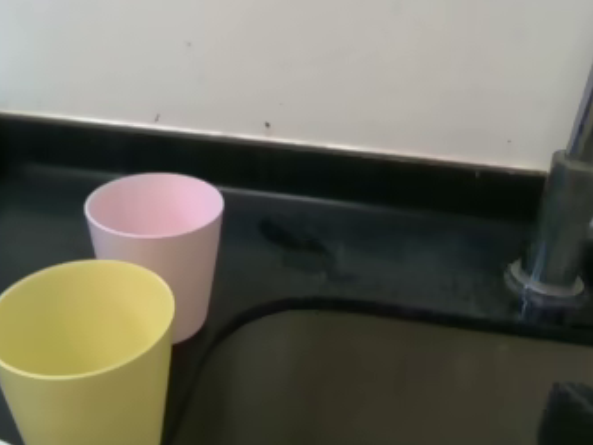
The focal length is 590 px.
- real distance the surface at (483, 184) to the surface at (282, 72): 18.9 cm
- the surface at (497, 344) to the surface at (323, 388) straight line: 11.6 cm
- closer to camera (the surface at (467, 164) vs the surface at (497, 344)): The surface at (497, 344)
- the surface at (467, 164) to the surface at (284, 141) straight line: 15.4 cm
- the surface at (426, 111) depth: 48.2 cm
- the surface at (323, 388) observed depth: 38.6 cm
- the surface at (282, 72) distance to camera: 47.9 cm
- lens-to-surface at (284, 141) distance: 50.2 cm
